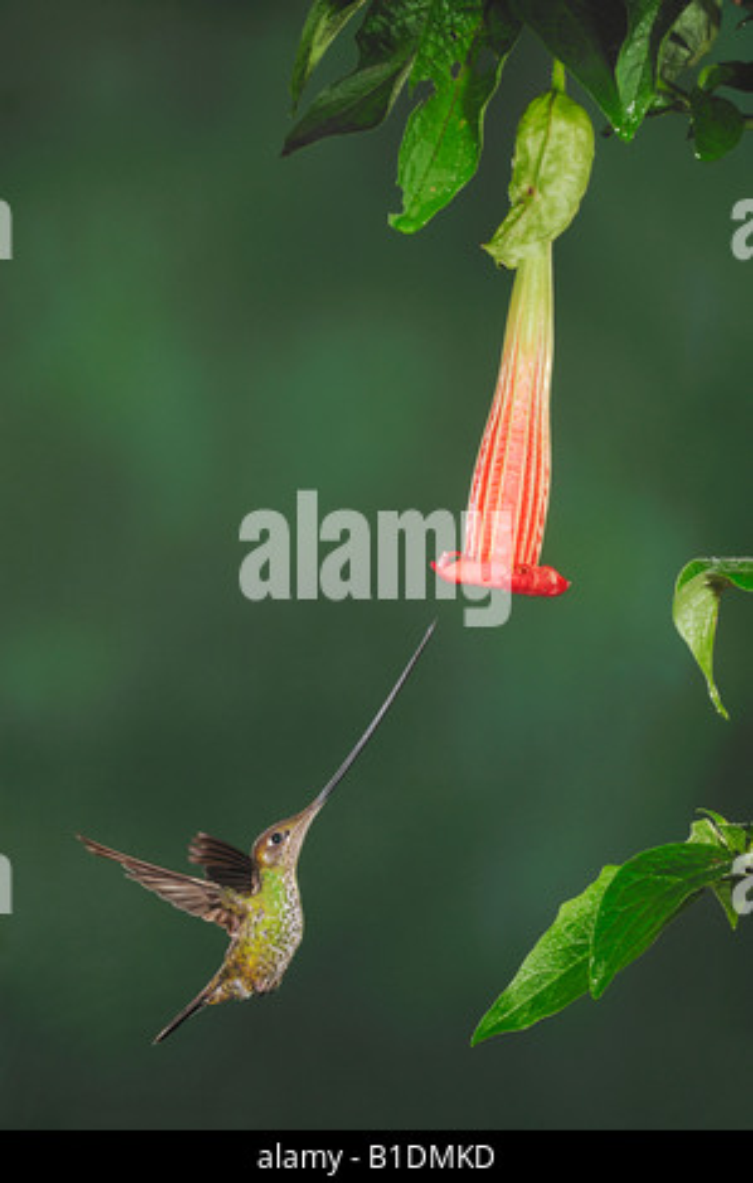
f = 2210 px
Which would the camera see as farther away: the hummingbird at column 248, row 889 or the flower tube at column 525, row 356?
the hummingbird
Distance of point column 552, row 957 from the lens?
0.751 m
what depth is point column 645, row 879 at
0.721 m
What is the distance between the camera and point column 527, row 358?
0.801 m
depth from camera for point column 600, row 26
0.689 m
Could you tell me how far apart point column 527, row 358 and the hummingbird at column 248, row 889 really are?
0.404 m
